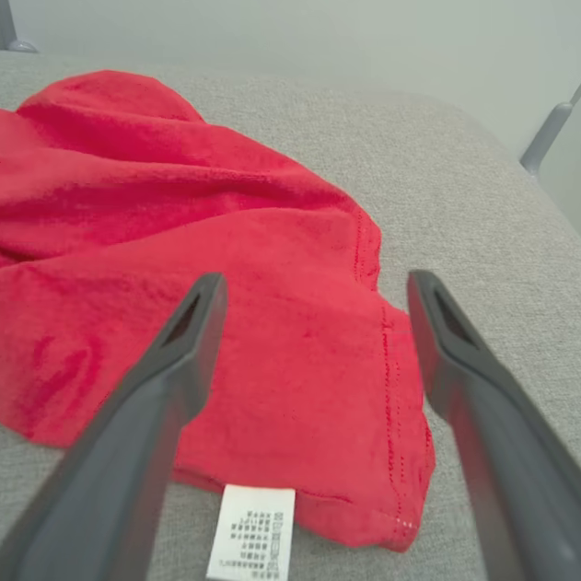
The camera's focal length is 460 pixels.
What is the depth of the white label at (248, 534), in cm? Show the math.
True size ≈ 2.5 cm
Edge pixels: (215, 532), (291, 538)
Size in pixels = sqrt((291 - 215)^2 + (538 - 532)^2) = 76 px
Distance from the camera = focal length * true size / size in pixels = 460 * 2.5 / 76 = 15.1 cm
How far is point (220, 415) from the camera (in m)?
0.175
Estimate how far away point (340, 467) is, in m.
0.172
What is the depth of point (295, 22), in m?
0.676
